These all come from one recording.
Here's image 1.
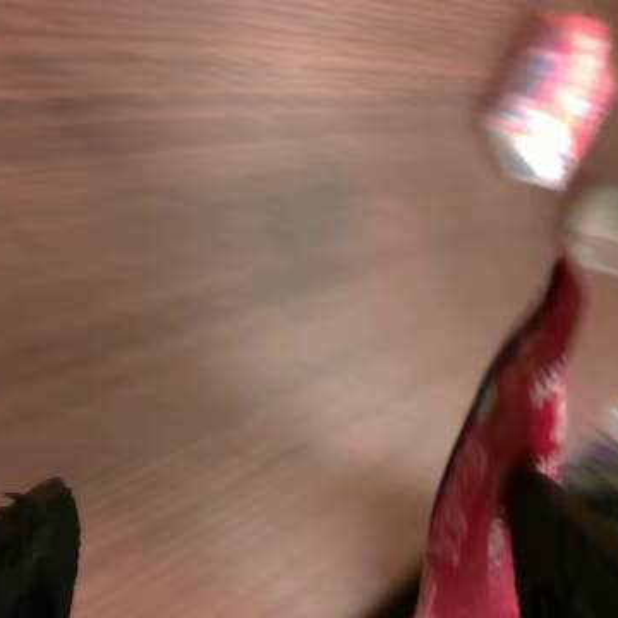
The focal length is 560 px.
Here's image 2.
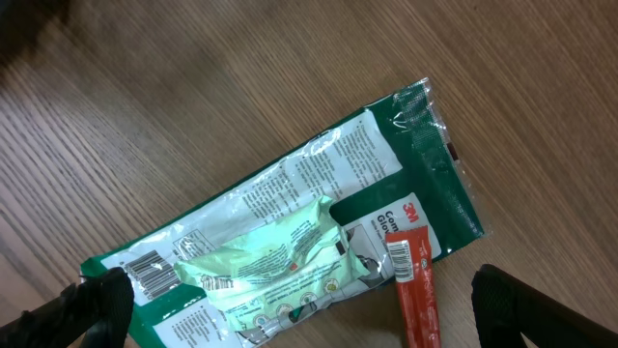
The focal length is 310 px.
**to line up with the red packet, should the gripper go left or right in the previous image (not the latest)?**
Right.

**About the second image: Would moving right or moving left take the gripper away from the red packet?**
Left.

